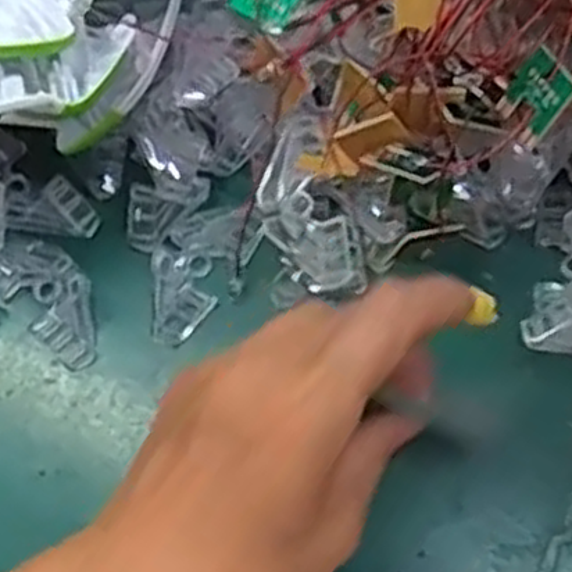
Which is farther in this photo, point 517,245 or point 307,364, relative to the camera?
point 517,245

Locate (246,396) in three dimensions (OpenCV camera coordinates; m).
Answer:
(-0.011, 0.031, 0.277)

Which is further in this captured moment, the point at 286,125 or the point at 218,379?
the point at 286,125

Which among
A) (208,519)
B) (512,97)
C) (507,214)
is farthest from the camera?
(507,214)

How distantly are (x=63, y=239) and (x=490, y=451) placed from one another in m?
0.19

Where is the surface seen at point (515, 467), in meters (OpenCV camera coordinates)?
(0.084, 0.066, 0.350)

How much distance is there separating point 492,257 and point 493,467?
0.273ft

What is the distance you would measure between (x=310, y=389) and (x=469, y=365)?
4.43 inches

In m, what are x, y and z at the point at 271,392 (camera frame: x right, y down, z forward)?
(-0.004, 0.030, 0.274)

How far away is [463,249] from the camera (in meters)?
0.38

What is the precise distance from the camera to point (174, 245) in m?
0.39

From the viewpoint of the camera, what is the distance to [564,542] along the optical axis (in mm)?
338

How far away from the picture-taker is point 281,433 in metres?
0.27

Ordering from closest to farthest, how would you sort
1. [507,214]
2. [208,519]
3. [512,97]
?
1. [208,519]
2. [512,97]
3. [507,214]

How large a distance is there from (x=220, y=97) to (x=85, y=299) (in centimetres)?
9.5

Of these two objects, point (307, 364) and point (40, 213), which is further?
point (40, 213)

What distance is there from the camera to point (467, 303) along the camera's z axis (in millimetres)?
297

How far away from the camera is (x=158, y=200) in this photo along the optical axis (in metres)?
0.39

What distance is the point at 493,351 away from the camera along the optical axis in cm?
36.3

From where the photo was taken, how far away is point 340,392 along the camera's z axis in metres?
0.27

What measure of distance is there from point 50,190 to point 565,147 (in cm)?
20.1

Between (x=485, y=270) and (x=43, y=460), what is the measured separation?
182 millimetres

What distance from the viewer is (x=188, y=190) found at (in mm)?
391
